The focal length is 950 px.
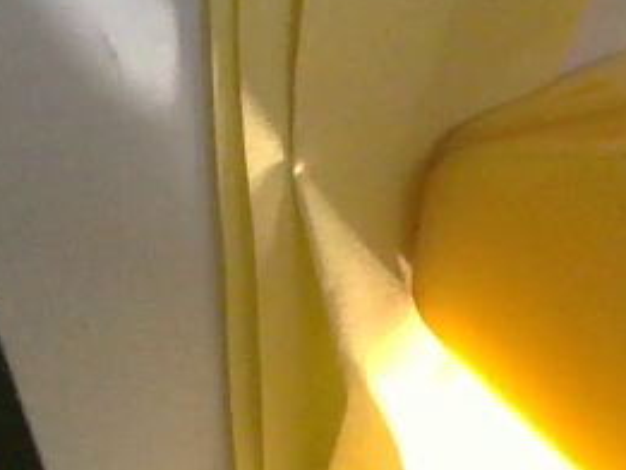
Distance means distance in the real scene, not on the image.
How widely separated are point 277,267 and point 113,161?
0.053 ft

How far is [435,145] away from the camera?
79 mm

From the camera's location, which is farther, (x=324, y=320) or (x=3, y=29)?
(x=324, y=320)

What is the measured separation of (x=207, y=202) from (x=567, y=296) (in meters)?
0.026

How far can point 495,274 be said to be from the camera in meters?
0.072

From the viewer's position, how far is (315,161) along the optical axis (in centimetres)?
7.2

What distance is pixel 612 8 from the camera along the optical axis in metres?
0.089

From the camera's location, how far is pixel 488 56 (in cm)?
8.0

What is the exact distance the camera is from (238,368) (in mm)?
73

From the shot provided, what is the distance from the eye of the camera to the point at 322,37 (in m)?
0.069

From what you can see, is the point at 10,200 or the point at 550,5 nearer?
the point at 10,200

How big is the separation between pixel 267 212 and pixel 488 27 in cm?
2.5

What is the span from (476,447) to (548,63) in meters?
0.039

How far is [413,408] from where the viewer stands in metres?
0.088

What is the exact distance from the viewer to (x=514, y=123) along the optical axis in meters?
0.075

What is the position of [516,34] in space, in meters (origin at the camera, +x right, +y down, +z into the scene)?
(0.018, -0.017, 0.081)

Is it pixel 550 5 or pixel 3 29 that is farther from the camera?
pixel 550 5

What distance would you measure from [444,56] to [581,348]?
2.6cm

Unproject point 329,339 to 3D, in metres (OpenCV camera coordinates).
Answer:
(0.001, 0.008, 0.078)

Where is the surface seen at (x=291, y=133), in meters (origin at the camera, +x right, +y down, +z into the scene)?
(-0.001, -0.007, 0.069)
